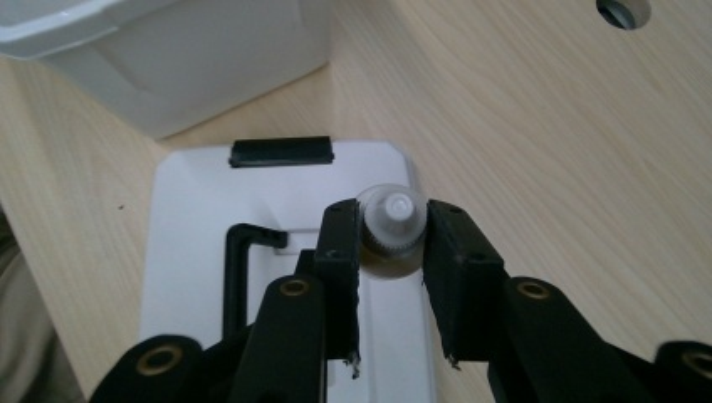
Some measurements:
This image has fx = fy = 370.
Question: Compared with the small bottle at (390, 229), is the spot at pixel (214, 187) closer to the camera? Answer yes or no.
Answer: no

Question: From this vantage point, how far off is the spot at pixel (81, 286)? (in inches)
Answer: 9.7 in

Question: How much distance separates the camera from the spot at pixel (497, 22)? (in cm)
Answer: 31.7 cm

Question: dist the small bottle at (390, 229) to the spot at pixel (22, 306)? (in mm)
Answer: 389 mm

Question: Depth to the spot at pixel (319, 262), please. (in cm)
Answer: 7.6 cm

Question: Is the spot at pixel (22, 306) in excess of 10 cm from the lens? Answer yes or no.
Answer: yes

